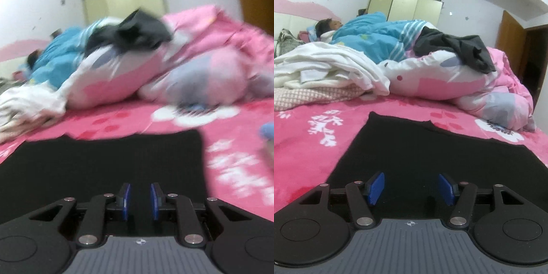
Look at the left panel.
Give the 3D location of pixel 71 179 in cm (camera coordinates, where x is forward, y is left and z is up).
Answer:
(26.9, 10.3, -6.5)

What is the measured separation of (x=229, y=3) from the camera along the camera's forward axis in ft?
5.450

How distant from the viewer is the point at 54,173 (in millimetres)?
293

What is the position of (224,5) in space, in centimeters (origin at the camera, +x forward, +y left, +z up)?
(170.3, -111.4, 173.3)

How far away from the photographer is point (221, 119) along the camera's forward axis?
1.223 ft

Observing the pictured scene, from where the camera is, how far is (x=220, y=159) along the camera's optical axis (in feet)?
0.796

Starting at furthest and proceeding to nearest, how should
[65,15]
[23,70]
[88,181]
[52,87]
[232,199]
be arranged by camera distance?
1. [65,15]
2. [23,70]
3. [52,87]
4. [88,181]
5. [232,199]

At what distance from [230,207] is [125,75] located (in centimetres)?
53.7

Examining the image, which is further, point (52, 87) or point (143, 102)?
point (52, 87)

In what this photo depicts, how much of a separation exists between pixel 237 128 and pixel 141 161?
0.672 feet

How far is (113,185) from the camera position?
0.216 meters

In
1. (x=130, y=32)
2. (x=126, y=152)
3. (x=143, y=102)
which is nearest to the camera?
(x=126, y=152)

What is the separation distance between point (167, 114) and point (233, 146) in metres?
0.222

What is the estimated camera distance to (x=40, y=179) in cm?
28.1

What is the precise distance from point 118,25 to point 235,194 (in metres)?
0.534

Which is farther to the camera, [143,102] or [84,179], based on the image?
[143,102]

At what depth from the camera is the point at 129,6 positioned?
1767 mm

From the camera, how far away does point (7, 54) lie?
42.16 inches

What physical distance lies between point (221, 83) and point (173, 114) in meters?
0.163

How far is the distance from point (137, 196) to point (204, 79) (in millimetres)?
386

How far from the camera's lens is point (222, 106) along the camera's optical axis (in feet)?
1.453

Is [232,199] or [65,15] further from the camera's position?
[65,15]

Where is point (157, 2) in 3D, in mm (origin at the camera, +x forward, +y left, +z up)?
(1695, -231, 1570)
